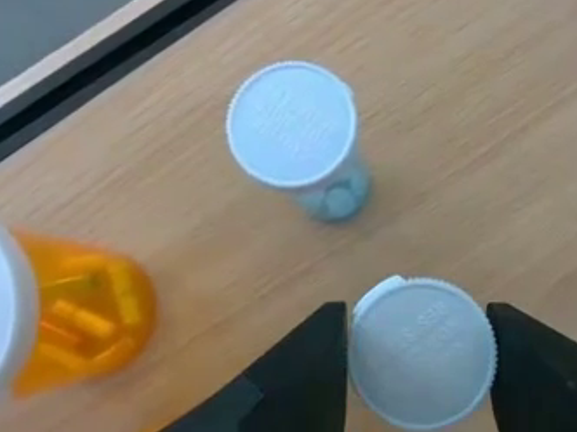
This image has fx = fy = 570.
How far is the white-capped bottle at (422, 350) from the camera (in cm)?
9.7
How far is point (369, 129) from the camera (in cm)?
17.2
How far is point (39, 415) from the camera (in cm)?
17.0
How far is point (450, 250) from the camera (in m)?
0.166
